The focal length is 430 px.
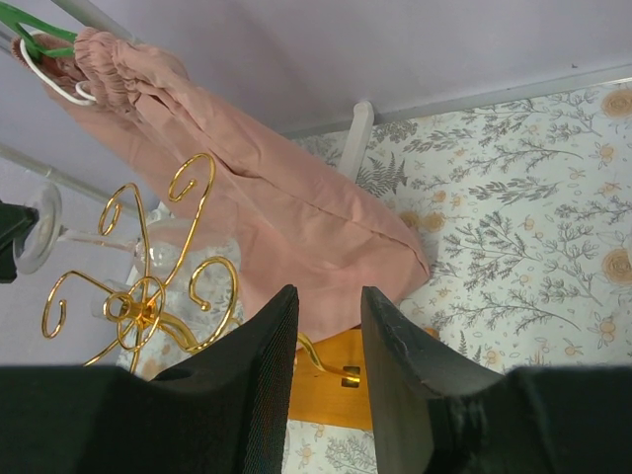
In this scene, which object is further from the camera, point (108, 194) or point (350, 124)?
point (108, 194)

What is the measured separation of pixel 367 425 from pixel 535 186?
13.75 inches

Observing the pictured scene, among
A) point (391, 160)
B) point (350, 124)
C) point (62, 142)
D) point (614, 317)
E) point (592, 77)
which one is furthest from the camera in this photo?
point (62, 142)

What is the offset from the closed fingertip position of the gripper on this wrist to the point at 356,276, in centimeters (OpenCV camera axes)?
(5.0, 3.2, 41.5)

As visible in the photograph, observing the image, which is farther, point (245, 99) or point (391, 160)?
point (245, 99)

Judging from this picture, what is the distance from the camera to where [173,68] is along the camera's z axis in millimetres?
327

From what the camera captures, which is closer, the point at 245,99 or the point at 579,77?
the point at 579,77

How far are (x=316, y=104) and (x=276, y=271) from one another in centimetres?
31.3

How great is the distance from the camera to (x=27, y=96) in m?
0.79

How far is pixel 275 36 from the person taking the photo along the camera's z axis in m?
0.62

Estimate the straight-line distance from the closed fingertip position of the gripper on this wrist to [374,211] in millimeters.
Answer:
317

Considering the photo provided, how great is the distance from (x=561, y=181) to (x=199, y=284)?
2.041 ft

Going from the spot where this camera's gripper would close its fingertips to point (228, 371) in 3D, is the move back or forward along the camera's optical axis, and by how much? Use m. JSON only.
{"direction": "back", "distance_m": 0.075}

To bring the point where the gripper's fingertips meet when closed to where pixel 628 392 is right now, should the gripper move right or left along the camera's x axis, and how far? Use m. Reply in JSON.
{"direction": "right", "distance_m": 0.019}

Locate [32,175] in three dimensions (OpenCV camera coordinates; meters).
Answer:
(-0.524, -0.114, 0.803)

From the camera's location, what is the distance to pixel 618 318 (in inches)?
15.93

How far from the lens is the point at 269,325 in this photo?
10.2 cm

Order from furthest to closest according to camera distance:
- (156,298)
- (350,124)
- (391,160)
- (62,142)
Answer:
(62,142) → (350,124) → (391,160) → (156,298)

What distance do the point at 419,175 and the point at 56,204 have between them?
1.489 feet

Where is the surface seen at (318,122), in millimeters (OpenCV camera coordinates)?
(5, -210, 792)

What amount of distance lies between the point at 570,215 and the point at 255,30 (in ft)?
1.59

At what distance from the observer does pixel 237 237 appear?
0.64 metres

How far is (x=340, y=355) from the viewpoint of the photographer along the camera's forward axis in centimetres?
55.2

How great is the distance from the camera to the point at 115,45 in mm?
318

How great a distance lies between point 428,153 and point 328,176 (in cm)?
26.2

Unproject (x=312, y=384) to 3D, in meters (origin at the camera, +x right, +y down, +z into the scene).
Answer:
(-0.004, 0.195, 0.562)

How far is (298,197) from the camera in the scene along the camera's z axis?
0.41 meters
